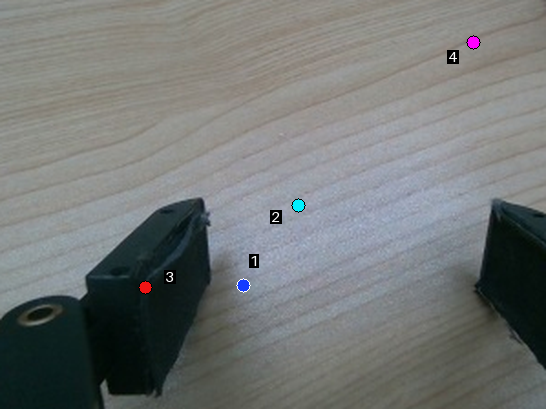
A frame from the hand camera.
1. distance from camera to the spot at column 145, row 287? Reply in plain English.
Close to 64 mm.
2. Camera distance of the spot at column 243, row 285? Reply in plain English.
Depth: 112 mm.
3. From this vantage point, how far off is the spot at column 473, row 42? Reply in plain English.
Somewhere near 151 mm.
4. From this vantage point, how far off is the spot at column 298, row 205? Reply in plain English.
121 mm from the camera.
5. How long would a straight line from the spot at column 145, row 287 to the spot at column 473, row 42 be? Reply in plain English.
Roughly 154 mm.
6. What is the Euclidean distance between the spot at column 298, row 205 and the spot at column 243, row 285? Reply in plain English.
It's about 29 mm.
